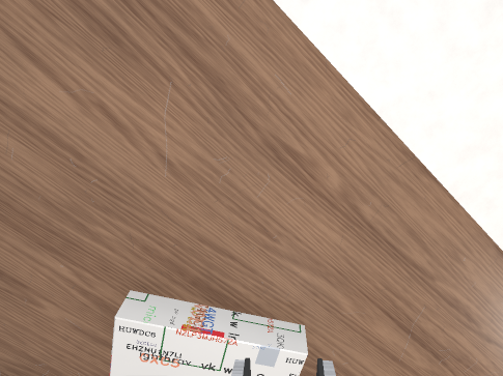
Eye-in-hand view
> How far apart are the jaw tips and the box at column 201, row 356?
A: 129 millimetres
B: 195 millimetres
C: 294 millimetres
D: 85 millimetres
A
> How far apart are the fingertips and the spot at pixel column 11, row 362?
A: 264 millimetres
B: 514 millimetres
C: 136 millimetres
A
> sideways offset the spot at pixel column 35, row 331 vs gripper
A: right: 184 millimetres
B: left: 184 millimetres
B
